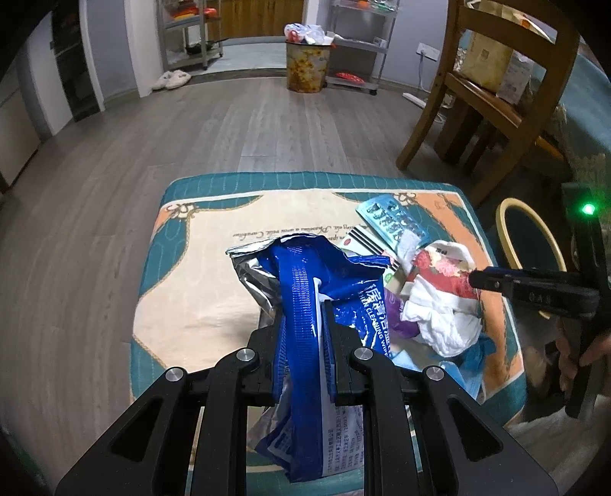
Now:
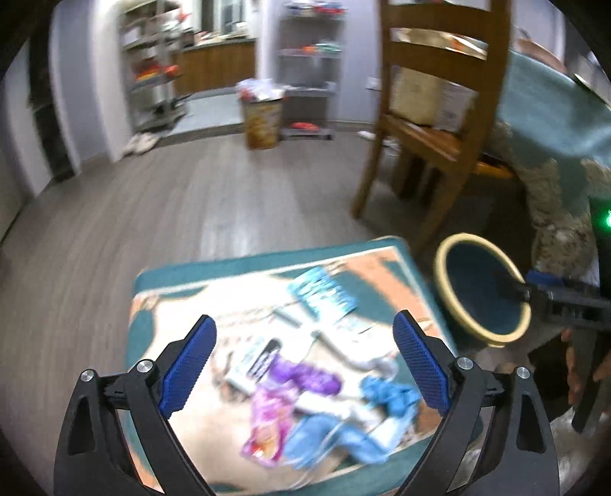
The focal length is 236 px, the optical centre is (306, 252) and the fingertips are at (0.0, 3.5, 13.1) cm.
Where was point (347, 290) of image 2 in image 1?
[419, 224]
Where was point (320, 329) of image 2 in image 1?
[399, 256]
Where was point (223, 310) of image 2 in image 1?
[280, 224]
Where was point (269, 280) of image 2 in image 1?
[335, 199]
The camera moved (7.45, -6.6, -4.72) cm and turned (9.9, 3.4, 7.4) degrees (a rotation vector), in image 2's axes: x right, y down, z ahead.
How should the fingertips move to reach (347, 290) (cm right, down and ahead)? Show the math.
Match in image 1: (419, 224)
Lens distortion: too large to triangulate
Depth: about 37.2 cm
Right of the camera: about 6.5 cm
Down from the camera: about 6.2 cm
From the fingertips = (right, down, depth) - fingertips = (6.5, 6.2, 37.2) - (0.0, 3.5, 13.1) = (6.5, 2.7, 24.1) cm
Is that point where the fingertips would close? no
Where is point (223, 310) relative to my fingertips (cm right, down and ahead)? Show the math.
Match in image 1: (280, 224)
Lens distortion: too large to triangulate
Depth: about 33.3 cm
Right of the camera: about -12.5 cm
Down from the camera: about 8.7 cm
From the fingertips = (right, down, depth) - fingertips = (-12.5, 8.7, 33.3) - (0.0, 3.5, 13.1) = (-12.5, 5.2, 20.2) cm
Is that point where the fingertips would close? no
